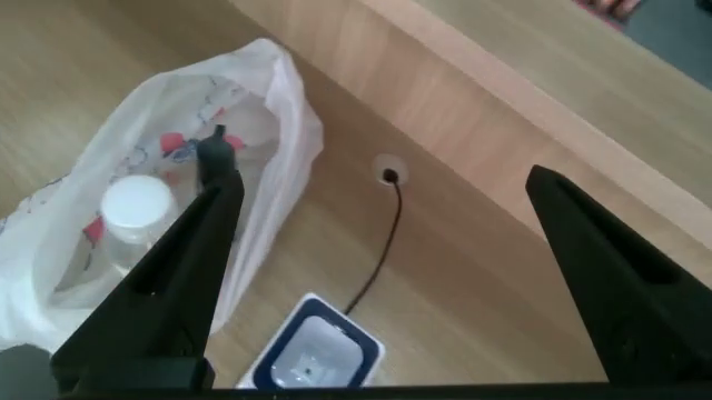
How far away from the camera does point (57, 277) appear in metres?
0.251

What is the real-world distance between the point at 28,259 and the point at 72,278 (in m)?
0.029

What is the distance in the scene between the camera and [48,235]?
258 millimetres

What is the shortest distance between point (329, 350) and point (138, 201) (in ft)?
0.735

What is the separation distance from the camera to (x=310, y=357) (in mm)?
355

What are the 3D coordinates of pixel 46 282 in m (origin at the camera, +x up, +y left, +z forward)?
(-0.059, 0.211, 0.246)

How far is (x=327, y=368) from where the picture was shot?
354 mm

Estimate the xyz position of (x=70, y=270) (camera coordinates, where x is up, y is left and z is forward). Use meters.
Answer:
(-0.054, 0.209, 0.264)

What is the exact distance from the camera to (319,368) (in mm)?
352

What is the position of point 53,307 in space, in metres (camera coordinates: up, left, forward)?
(-0.074, 0.201, 0.240)

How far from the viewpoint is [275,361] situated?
0.344 meters

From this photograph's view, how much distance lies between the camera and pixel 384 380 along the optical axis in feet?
1.202

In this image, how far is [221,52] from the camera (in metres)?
0.517

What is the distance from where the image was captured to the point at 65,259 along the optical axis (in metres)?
0.259
